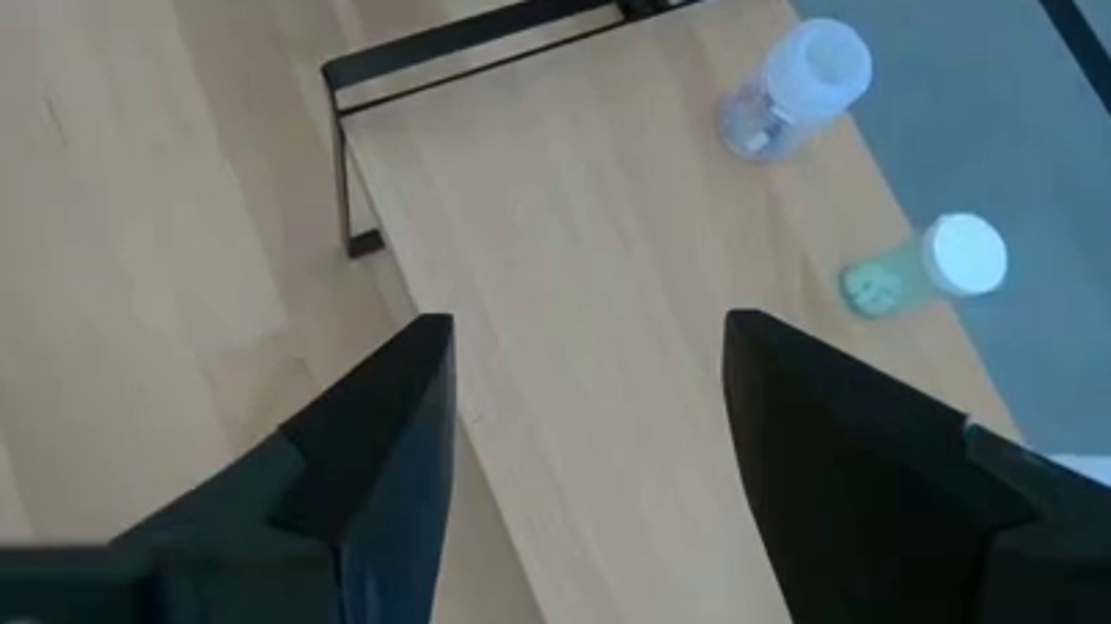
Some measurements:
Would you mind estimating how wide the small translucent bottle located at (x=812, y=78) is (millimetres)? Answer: About 29 mm across.
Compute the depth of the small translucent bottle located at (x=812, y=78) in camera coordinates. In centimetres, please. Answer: That's 29.9 cm.
